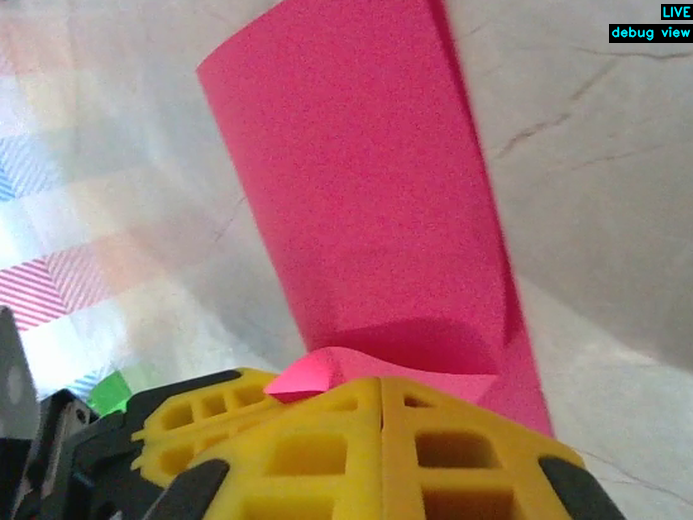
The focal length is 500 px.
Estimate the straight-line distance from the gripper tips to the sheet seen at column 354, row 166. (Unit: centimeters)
~6.3 cm
